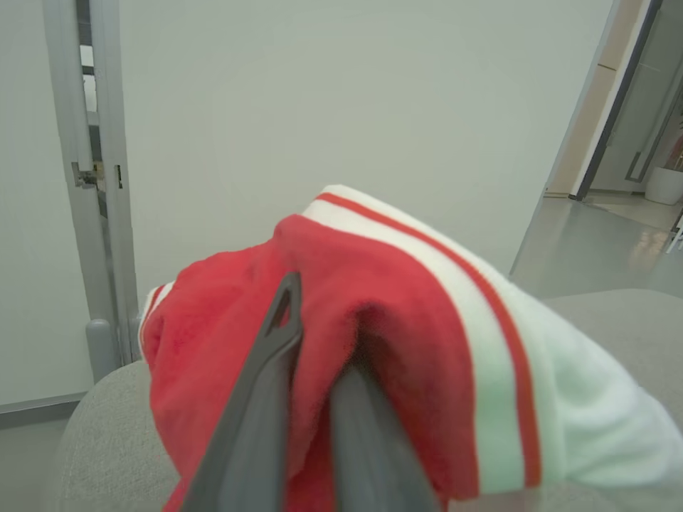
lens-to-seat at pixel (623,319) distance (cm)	62.1
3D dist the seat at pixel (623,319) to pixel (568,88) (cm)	56.1
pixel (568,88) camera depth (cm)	87.0
